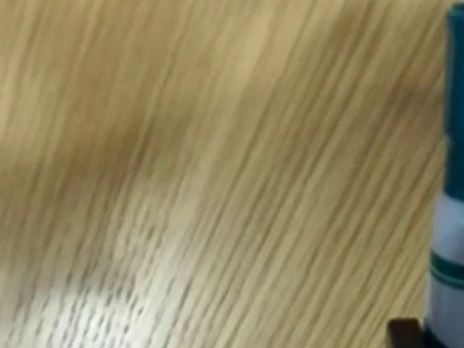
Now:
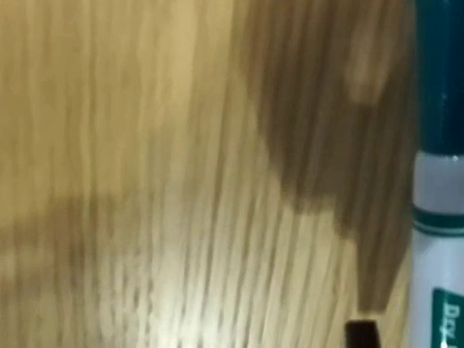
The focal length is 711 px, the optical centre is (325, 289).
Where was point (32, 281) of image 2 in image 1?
[72, 196]
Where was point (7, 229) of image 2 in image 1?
[67, 151]
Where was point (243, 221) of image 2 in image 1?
[254, 196]
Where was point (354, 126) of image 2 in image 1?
[359, 148]
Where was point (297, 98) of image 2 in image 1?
[323, 115]
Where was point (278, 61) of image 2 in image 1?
[317, 84]
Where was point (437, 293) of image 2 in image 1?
moved
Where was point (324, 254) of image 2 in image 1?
[308, 238]
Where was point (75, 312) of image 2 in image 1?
[98, 230]
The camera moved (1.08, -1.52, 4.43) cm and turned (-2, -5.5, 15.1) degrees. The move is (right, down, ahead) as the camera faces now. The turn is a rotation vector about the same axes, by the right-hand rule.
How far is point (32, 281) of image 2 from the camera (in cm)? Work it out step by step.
Match in image 1: (72, 196)
Lens distortion: small
With the camera's turn undone = (72, 196) rotated by (2, 5.5, -15.1) degrees = (127, 233)
Shift in x = 127 - 32 = 95 px
Pixels from centre = 127 - 325 = -198 px
Depth = (focal length · move right - pixels from centre · move ahead) / shift = (711 · 1.08 - (-198) · 4.43) / 95 = (767.88 - (-877.14)) / 95 = 1645.02 / 95 = 17.3 cm
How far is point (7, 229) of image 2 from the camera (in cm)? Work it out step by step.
Match in image 1: (67, 151)
Lens distortion: small
With the camera's turn undone = (67, 151) rotated by (2, 5.5, -15.1) degrees = (111, 192)
Shift in x = 111 - 7 = 104 px
Pixels from centre = 111 - 325 = -214 px
Depth = (focal length · move right - pixels from centre · move ahead) / shift = (711 · 1.08 - (-214) · 4.43) / 104 = (767.88 - (-948.02)) / 104 = 1715.9 / 104 = 16.5 cm
